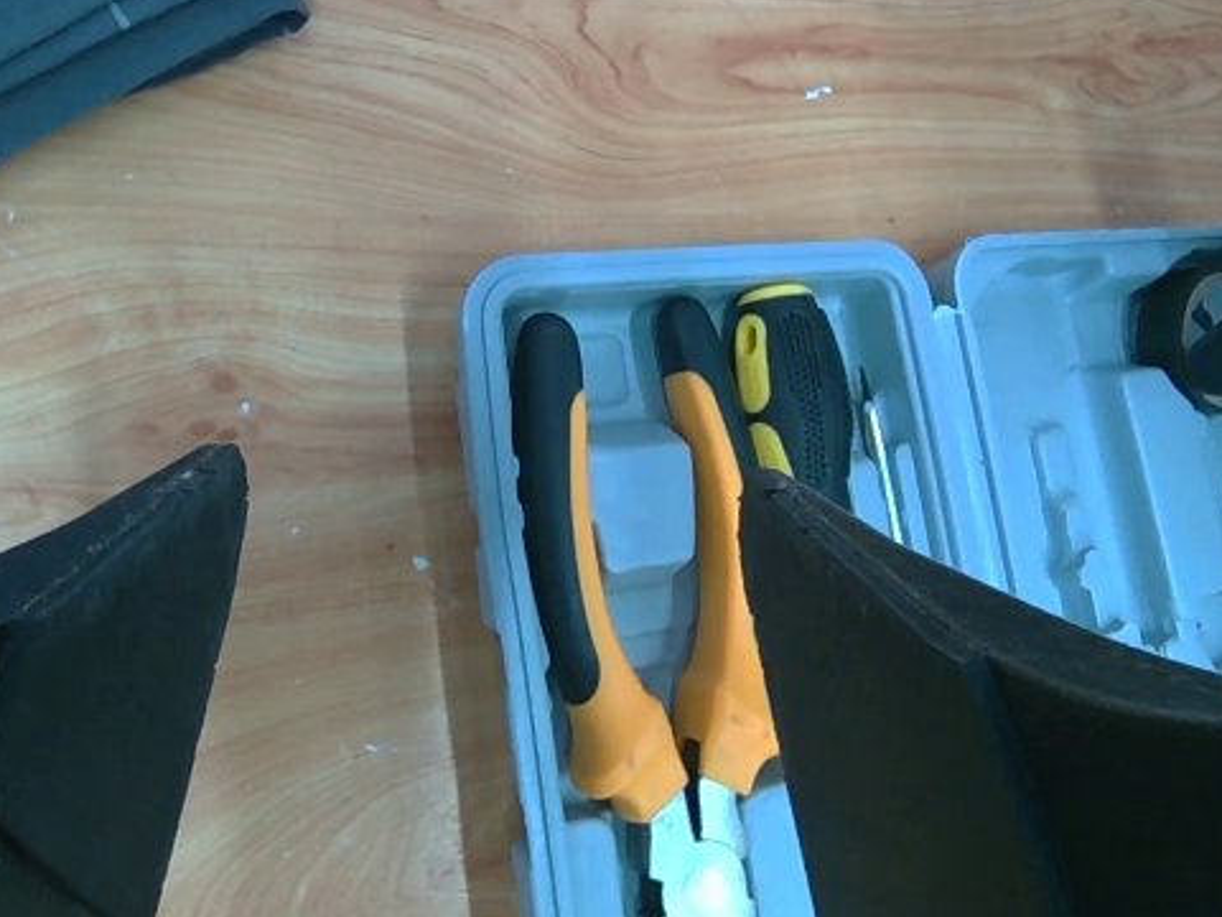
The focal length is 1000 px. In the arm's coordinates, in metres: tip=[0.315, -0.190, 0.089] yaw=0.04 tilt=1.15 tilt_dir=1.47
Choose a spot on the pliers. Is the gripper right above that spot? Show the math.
Pliers: at (668, 783)
Spot straight below the gripper: (393, 524)
Error right in the picture ≈ 0.055 m
Error up in the picture ≈ -0.051 m
Picture right, in the arm's axes = (cos(yaw), sin(yaw)) = (cos(0.04), sin(0.04)) = (0.999, 0.040)
Picture up, in the arm's axes = (-sin(yaw), cos(yaw)) = (-0.040, 0.999)
Move = error right × picture right + error up × picture up = 0.055 × (0.999, 0.040) + (-0.051) × (-0.040, 0.999) = (0.057, -0.049) m
New position = tip + move = (0.315, -0.190) + (0.057, -0.049) = (0.372, -0.239) m
Length of the move = √(0.057² + (-0.049)²) = 0.075 m
Lined up (within 0.02 m)? 0.075 ≥ 0.02, so no
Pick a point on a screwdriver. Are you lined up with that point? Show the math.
Screwdriver: at (780, 337)
Spot straight below the gripper: (393, 524)
Error right in the picture ≈ 0.082 m
Error up in the picture ≈ 0.044 m
Picture right, in the arm's axes = (cos(yaw), sin(yaw)) = (cos(0.04), sin(0.04)) = (0.999, 0.040)
Picture up, in the arm's axes = (-sin(yaw), cos(yaw)) = (-0.040, 0.999)
Move = error right × picture right + error up × picture up = 0.082 × (0.999, 0.040) + 0.044 × (-0.040, 0.999) = (0.080, 0.047) m
New position = tip + move = (0.315, -0.190) + (0.080, 0.047) = (0.395, -0.143) m
Length of the move = √(0.080² + 0.047²) = 0.093 m
Lined up (within 0.02 m)? 0.093 ≥ 0.02, so no
